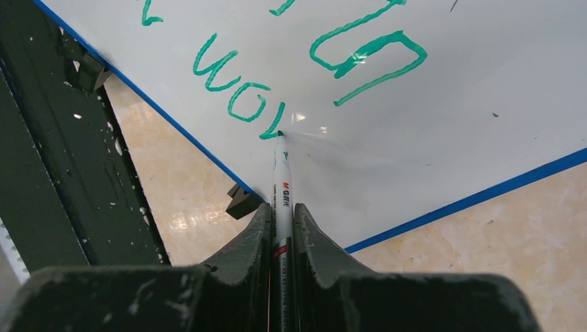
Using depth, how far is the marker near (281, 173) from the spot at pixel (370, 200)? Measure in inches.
about 2.5 inches

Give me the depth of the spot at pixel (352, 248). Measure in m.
about 0.218 meters

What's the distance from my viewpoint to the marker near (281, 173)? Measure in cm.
about 15.1 centimeters

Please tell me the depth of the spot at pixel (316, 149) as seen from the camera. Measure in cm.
about 17.8 centimeters

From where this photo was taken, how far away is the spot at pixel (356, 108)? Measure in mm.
about 151 millimeters

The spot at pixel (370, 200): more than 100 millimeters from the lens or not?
yes

